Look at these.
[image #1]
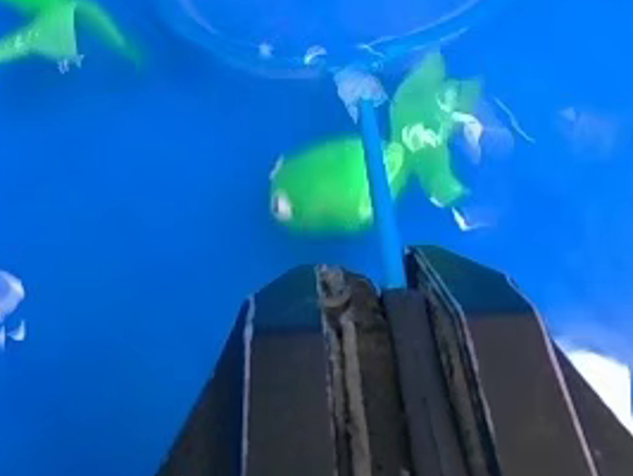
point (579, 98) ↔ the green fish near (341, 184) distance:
4.6 centimeters.
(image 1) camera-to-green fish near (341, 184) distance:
14.8 centimeters.
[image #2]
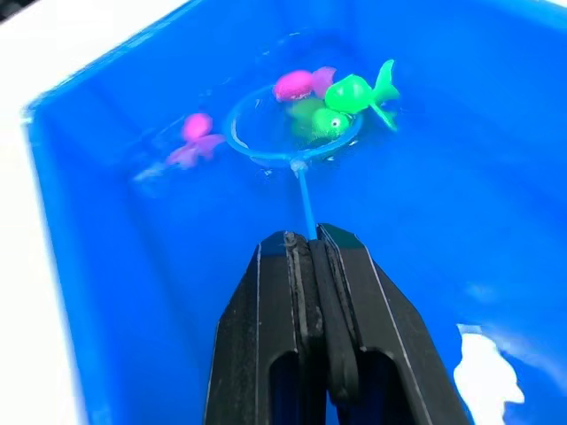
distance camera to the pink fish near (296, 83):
19.5 centimeters.
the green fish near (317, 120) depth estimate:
17.5 centimeters.
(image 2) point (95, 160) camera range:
19.8 centimeters.
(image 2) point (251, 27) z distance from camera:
20.9 centimeters.
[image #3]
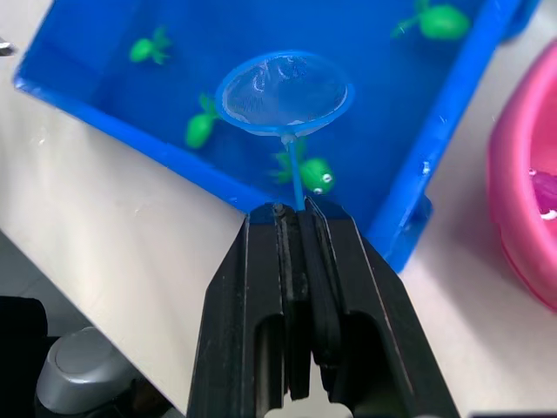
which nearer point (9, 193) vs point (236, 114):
Point (236, 114).
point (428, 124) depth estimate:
13.2 centimeters.
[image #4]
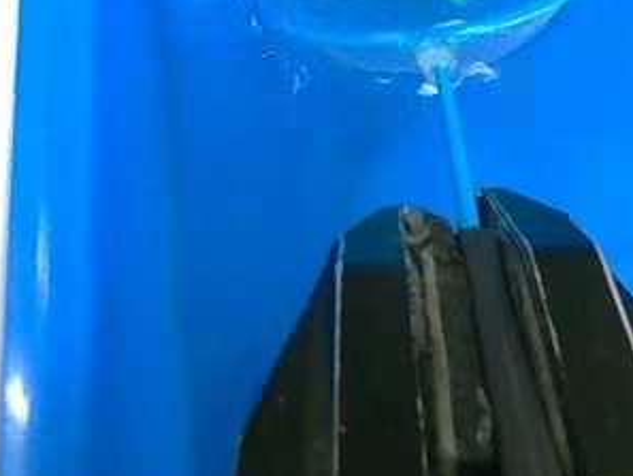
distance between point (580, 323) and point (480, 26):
12.3 centimeters.
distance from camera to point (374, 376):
6.3 centimeters.
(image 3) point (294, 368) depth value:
6.3 centimeters.
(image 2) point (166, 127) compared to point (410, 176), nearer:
Point (410, 176).
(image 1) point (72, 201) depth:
16.1 centimeters.
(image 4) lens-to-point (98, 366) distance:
11.8 centimeters.
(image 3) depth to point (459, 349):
17.7 centimeters.
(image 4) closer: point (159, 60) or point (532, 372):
Point (532, 372).
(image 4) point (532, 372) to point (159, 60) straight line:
13.8 centimeters.
